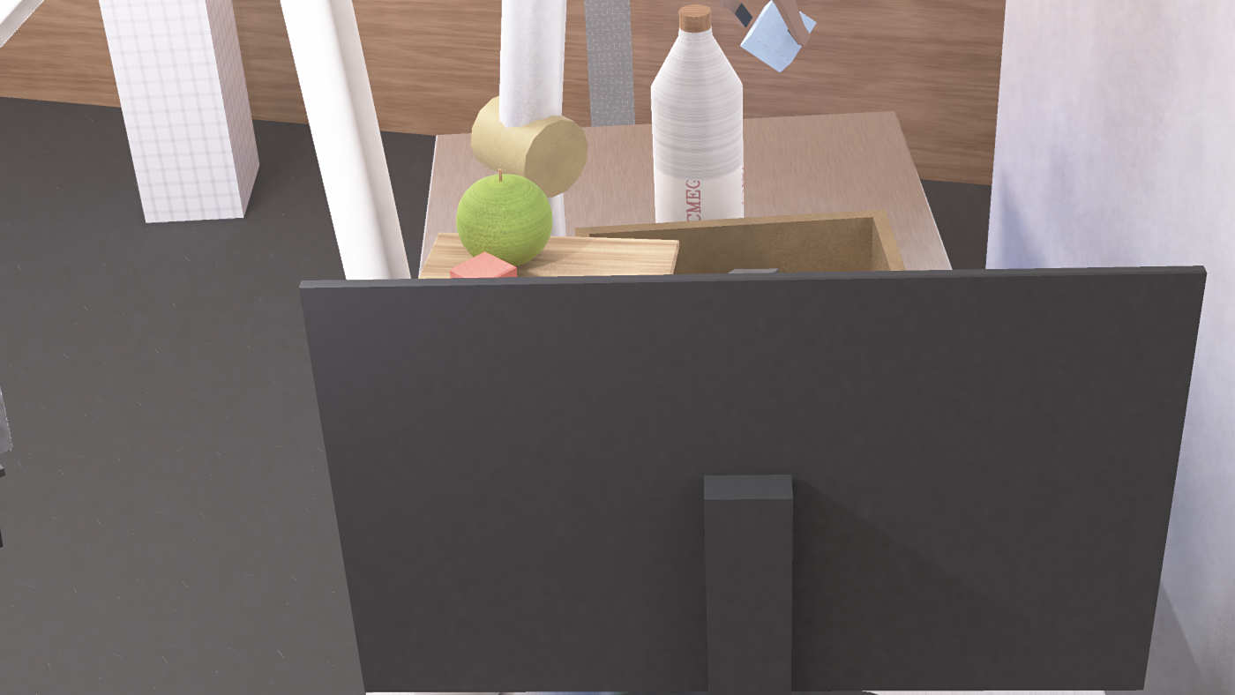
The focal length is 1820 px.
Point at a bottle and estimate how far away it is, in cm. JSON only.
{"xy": [697, 127], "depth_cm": 171.8}
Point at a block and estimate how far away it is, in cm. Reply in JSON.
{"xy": [774, 38], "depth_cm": 192.3}
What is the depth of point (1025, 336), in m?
1.084
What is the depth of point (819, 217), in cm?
174.9
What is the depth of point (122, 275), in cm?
377.4
